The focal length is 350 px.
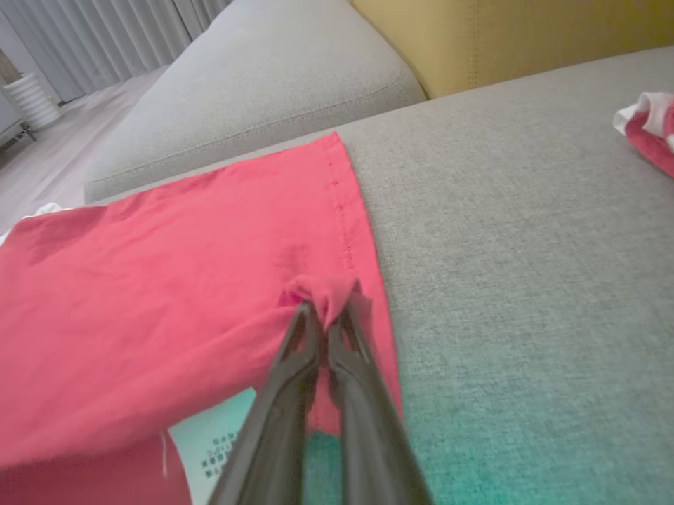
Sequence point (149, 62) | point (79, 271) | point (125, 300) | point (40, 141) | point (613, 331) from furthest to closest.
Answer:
point (149, 62) → point (40, 141) → point (79, 271) → point (125, 300) → point (613, 331)

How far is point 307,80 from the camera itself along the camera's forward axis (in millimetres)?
513

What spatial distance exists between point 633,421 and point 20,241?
0.382 meters

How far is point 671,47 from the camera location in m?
0.319

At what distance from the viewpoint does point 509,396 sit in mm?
111

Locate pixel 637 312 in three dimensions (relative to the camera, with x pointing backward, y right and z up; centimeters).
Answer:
(-12.2, 10.5, -2.1)

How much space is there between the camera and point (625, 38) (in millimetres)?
395

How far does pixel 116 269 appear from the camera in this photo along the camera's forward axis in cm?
20.7

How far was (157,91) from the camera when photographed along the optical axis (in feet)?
2.247

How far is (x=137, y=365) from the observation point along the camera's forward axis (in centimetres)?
14.7

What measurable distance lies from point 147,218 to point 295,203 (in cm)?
12.4

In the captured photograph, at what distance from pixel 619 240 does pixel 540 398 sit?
8.1 cm

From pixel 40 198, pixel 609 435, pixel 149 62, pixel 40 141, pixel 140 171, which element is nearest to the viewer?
pixel 609 435

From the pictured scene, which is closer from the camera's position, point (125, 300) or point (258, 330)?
point (258, 330)

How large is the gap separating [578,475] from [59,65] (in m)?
4.518

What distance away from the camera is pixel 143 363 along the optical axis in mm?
146

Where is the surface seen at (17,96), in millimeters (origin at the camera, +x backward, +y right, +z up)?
(-2561, -2471, 1220)

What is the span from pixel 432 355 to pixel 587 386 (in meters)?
0.048

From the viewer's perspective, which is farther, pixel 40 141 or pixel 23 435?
pixel 40 141

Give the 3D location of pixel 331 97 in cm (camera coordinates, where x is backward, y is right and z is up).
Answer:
(-48.8, -0.9, 21.1)

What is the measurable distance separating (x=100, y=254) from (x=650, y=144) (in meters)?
0.322

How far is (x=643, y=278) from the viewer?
0.429 ft

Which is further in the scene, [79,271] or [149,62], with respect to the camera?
[149,62]
